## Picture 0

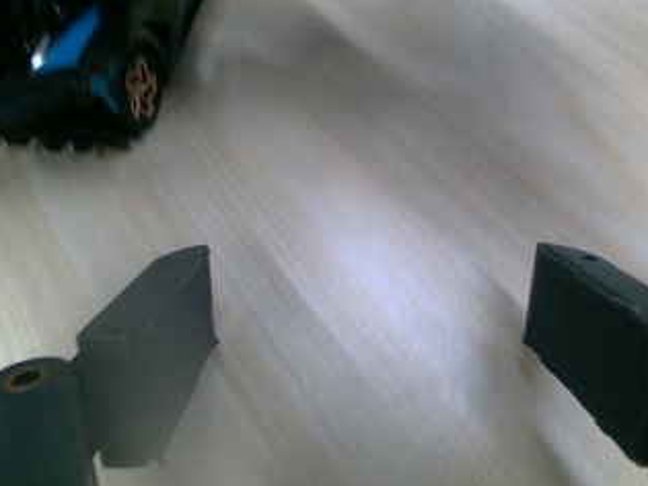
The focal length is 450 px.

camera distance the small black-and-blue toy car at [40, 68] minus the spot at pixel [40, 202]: -20 mm
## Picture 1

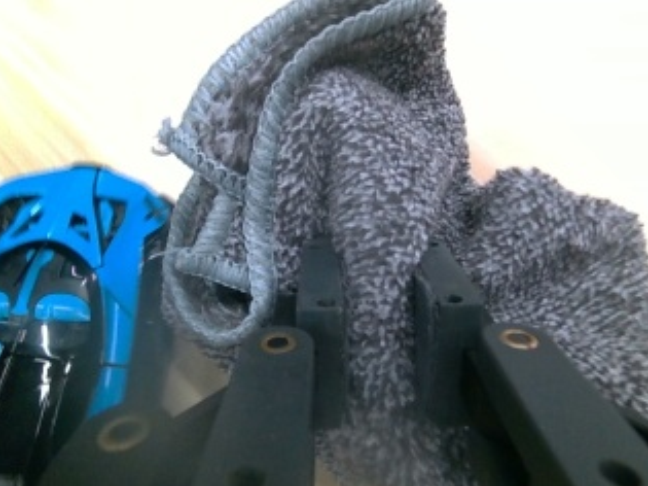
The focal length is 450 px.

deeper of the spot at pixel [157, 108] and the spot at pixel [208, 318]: The spot at pixel [157, 108]
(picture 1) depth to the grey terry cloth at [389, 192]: 82 mm
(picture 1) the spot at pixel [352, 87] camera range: 86 mm
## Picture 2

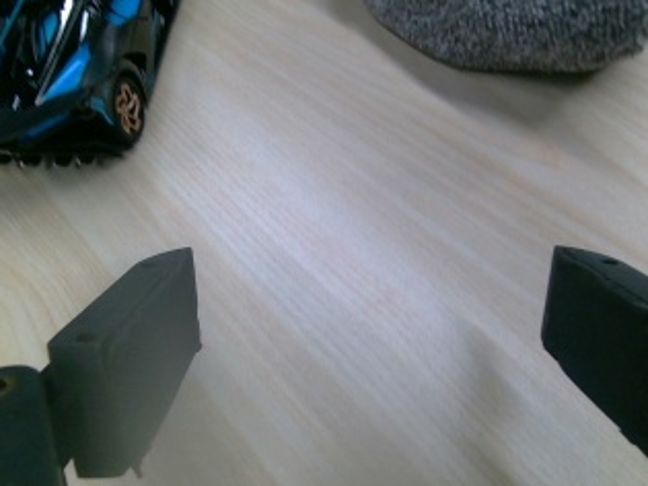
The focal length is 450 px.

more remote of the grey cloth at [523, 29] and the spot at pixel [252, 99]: The spot at pixel [252, 99]
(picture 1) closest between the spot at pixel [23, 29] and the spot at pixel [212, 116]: The spot at pixel [212, 116]
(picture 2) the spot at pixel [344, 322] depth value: 130 mm
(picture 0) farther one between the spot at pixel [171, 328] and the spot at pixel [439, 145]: The spot at pixel [439, 145]
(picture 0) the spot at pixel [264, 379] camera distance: 105 mm
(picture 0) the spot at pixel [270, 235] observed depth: 120 mm
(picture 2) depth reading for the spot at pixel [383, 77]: 171 mm
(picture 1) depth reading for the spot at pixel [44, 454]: 95 mm
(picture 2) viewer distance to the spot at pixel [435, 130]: 159 mm
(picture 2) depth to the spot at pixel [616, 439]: 113 mm
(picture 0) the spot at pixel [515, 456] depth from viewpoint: 97 mm
